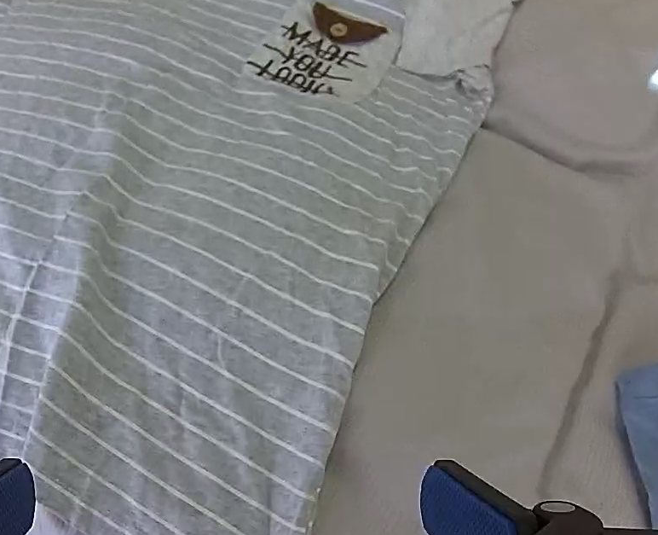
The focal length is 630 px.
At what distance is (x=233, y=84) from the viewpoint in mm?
464

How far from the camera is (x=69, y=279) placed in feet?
1.183

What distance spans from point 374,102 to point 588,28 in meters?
0.222

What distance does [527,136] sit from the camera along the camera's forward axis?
0.455m

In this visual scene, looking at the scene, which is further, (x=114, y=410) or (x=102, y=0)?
(x=102, y=0)

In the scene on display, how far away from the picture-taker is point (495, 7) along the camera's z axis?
0.508m

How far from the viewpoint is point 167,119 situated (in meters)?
0.432

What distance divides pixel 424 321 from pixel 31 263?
0.246 meters

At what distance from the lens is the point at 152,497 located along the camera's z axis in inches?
12.34

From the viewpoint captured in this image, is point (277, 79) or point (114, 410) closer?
point (114, 410)

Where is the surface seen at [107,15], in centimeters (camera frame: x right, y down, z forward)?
(-18.4, -22.4, 49.8)

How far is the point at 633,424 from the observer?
1.087 feet

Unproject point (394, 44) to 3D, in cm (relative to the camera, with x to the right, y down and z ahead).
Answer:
(5.7, -18.1, 49.4)

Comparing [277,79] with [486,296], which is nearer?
[486,296]

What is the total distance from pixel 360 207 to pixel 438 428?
142mm

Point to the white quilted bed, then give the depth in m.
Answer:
[614, 189], 0.429 m

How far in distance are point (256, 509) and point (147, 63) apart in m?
0.341

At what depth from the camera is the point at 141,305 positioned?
0.352 m
